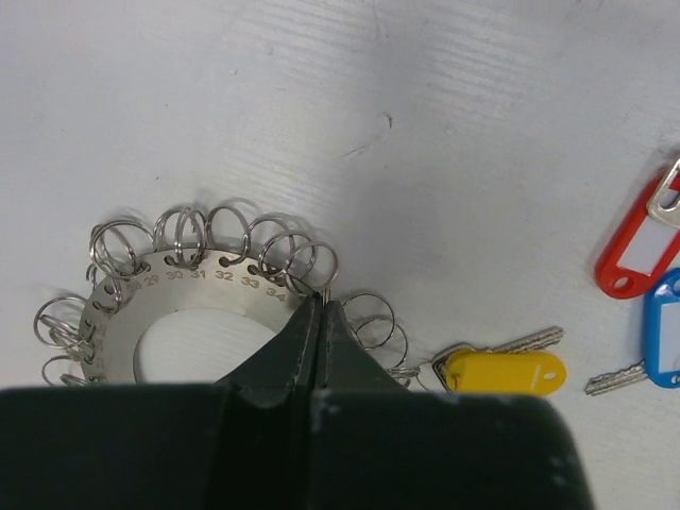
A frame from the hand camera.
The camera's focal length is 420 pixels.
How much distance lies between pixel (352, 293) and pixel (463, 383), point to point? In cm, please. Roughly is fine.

6

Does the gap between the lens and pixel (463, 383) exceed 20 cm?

no

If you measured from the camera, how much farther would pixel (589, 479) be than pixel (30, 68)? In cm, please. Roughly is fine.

5

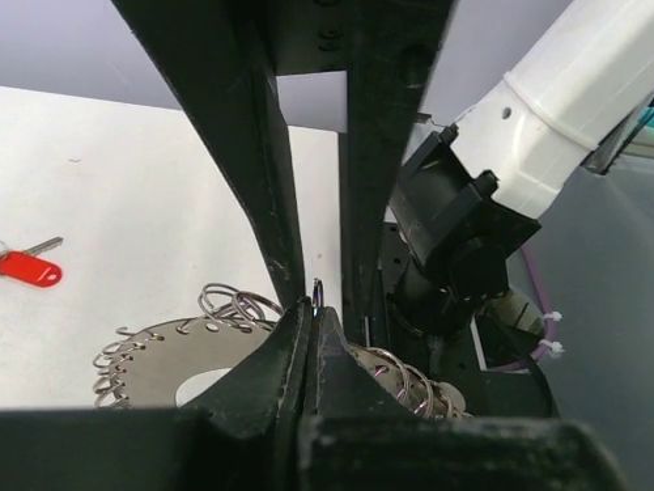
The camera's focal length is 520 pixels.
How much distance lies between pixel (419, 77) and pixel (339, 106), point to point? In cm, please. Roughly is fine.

53

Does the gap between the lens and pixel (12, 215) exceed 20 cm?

yes

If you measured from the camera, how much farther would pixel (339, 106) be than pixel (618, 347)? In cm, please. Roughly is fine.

19

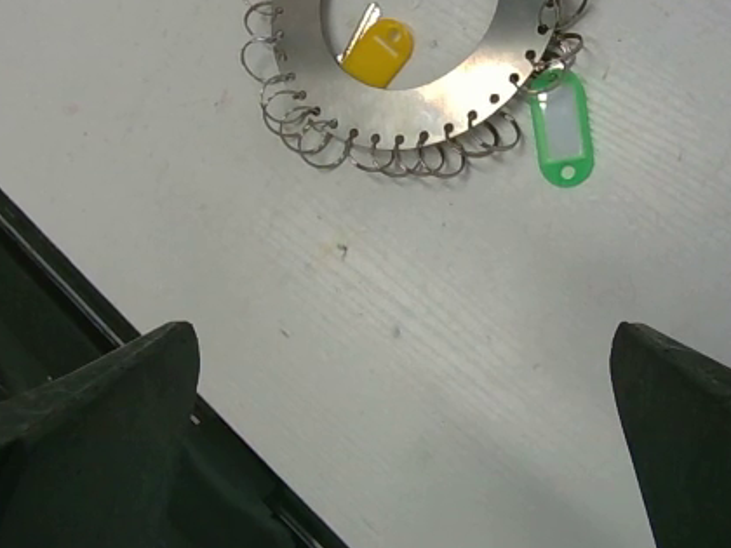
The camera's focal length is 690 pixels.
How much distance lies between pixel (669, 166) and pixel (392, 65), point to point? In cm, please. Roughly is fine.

13

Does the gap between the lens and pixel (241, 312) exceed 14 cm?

yes

